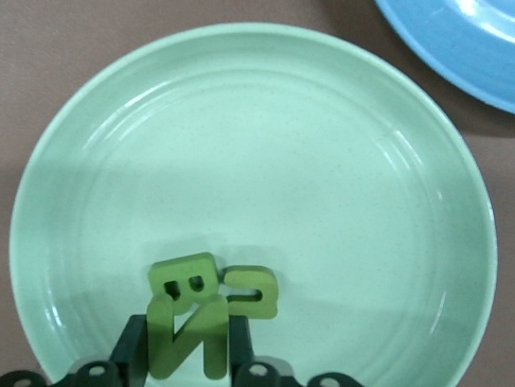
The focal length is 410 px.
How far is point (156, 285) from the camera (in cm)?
17.8
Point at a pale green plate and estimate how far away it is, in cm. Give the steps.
Pixel: (267, 145)
Opposite edges: (22, 185), (495, 241)
Apparent span = √((495 − 22)² + (241 − 185)²) = 476 px
True span ≈ 18.8 cm
Depth = focal length × true span / apparent span = 410 × 18.8 / 476 = 16.2 cm
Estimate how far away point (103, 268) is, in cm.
19.5
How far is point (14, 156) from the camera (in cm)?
19.4
